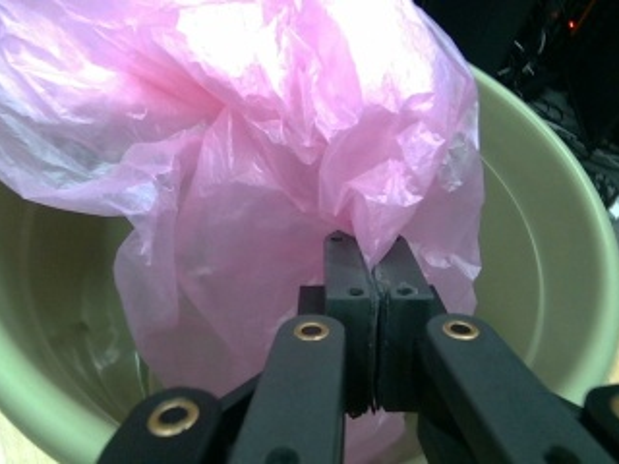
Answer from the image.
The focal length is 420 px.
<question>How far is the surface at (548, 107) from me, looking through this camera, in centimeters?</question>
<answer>175.7 cm.</answer>
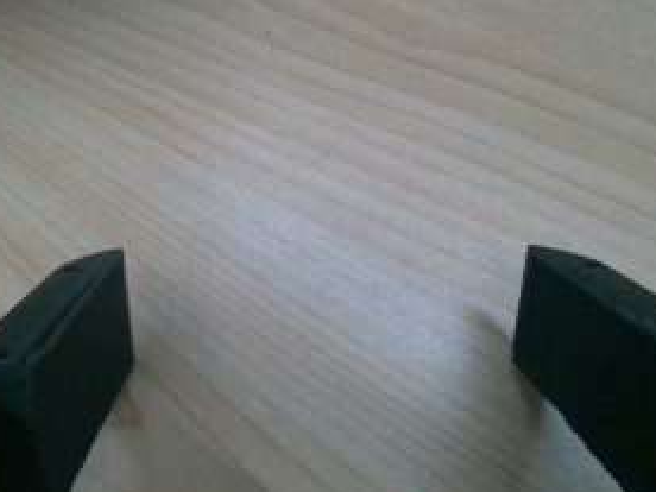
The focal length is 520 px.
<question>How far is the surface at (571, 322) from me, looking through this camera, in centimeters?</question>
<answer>7.8 cm.</answer>
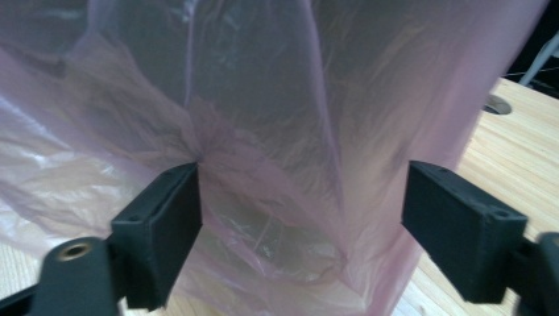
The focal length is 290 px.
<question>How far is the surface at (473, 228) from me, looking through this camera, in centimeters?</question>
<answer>6.6 cm.</answer>
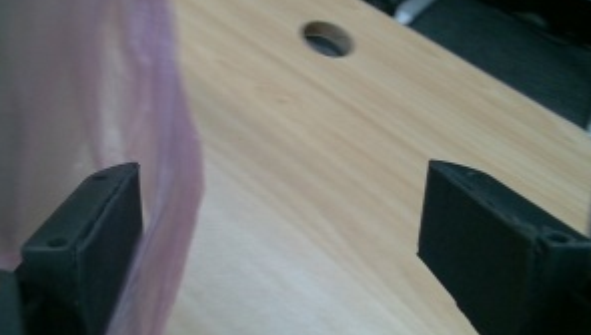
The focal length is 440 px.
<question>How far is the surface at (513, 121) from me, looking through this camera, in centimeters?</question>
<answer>40.1 cm.</answer>
